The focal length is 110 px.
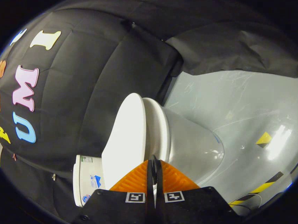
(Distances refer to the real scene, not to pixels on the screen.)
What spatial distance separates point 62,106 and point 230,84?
1.202m

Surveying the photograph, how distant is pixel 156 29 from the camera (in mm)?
637

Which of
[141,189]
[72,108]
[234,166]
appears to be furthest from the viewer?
[72,108]

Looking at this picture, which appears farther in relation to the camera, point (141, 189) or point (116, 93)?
point (116, 93)

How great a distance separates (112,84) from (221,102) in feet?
2.557

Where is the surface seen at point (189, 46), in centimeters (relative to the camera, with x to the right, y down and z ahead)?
(30.9, -58.6, 70.2)

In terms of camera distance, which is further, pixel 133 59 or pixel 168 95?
pixel 168 95

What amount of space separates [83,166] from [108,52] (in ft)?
2.748

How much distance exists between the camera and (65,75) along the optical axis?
58.3cm

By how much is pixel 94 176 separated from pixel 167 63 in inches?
43.61

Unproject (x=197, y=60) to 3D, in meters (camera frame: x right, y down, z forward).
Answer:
(0.403, -0.492, 0.791)

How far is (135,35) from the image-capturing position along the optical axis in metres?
0.677

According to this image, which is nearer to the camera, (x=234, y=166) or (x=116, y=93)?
(x=234, y=166)

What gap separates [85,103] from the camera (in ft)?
2.497

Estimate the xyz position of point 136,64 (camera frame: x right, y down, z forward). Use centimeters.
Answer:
(-10.0, -43.2, 81.7)

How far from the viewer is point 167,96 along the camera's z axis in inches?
43.29

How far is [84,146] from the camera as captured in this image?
0.899 metres

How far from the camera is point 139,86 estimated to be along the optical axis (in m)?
0.926

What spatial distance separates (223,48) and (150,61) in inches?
23.54

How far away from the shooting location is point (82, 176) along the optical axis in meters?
0.382

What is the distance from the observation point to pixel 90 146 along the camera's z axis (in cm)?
93.1

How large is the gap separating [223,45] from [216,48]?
83mm

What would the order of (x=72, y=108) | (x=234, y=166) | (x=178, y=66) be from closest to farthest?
(x=234, y=166)
(x=72, y=108)
(x=178, y=66)
